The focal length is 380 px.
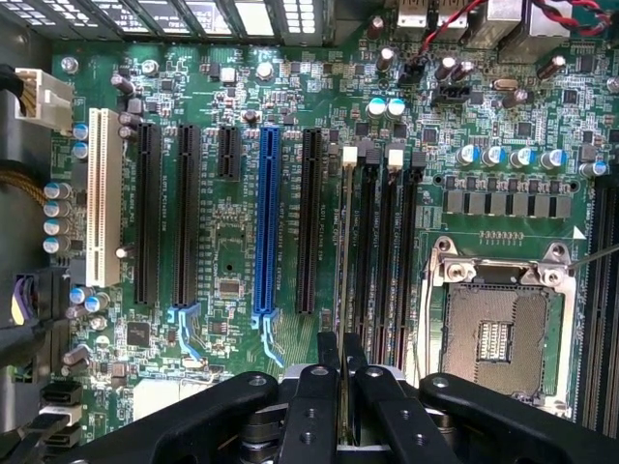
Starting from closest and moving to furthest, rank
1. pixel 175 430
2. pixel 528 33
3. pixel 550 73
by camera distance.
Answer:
pixel 175 430 < pixel 528 33 < pixel 550 73

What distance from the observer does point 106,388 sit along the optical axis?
201 mm

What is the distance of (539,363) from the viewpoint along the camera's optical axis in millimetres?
189

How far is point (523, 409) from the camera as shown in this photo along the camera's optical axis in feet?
0.28

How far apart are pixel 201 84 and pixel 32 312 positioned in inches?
5.13

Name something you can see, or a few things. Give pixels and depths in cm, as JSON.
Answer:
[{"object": "square silver CPU socket", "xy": [498, 339], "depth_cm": 18.9}, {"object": "green motherboard", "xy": [223, 252], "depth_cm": 19.5}, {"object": "white latch", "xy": [350, 152], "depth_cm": 17.2}]

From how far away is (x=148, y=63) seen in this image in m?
0.19

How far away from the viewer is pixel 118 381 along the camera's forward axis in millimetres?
200

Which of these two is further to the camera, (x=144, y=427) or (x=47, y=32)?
(x=47, y=32)

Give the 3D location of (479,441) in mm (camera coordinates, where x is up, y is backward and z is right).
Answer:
(-49, -90, 41)

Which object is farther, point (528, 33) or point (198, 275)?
point (198, 275)

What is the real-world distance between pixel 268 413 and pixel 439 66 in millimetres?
172

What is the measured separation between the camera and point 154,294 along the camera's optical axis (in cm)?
19.3

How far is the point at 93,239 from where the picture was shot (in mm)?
182

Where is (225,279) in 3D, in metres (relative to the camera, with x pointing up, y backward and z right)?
(-0.022, -0.196, -0.043)

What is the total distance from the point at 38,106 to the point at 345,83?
0.14m

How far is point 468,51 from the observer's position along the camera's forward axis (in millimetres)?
184

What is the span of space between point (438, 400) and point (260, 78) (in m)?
0.16
